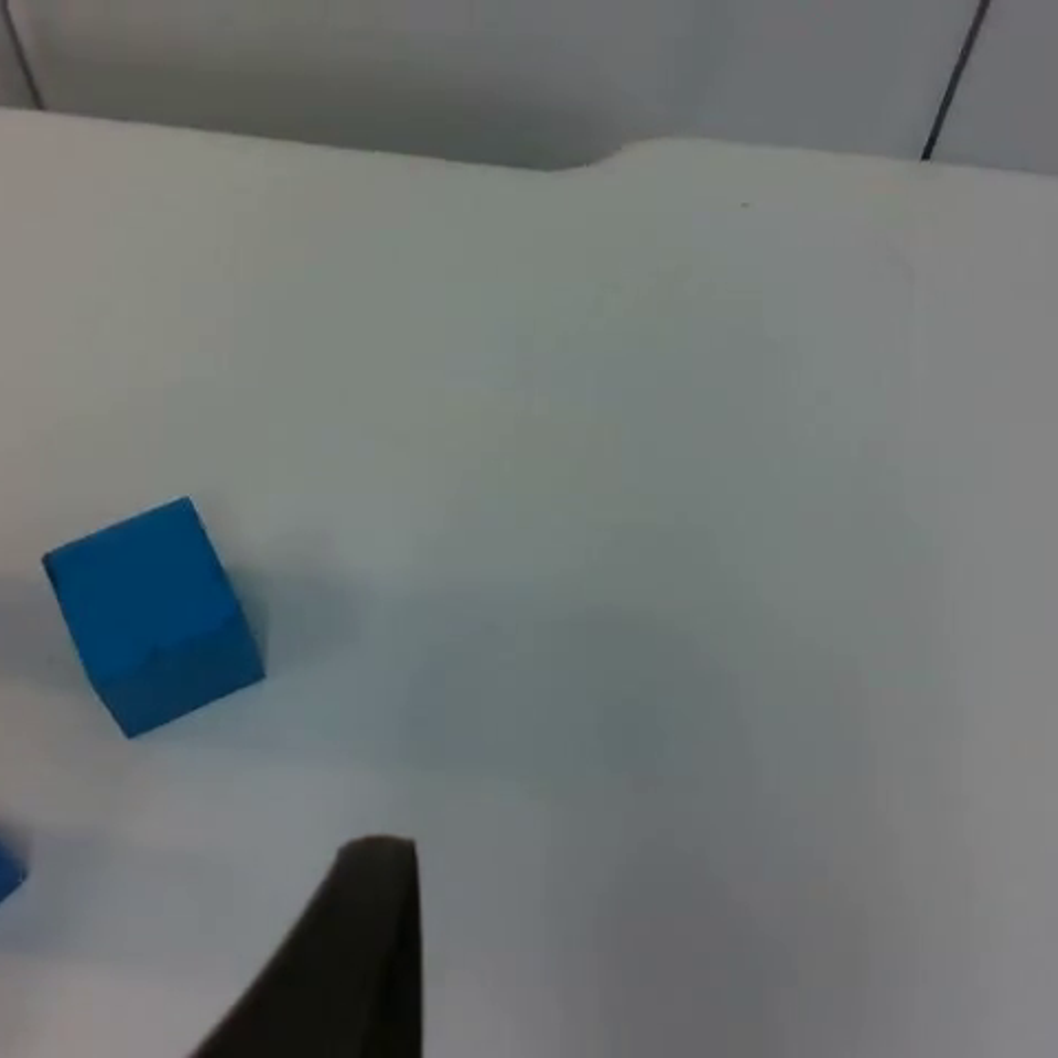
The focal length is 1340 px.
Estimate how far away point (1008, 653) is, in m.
0.467
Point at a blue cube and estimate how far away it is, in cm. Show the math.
Location: (155, 618)
Edge pixels: (116, 526), (192, 709)
Size in pixels = √((192 − 116)² + (709 − 526)²) = 198 px
True size ≈ 6.6 cm
Distance = focal length × true size ÷ size in pixels = 1340 × 6.6 ÷ 198 = 44.7 cm
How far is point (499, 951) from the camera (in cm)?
41.6
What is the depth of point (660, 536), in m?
0.492
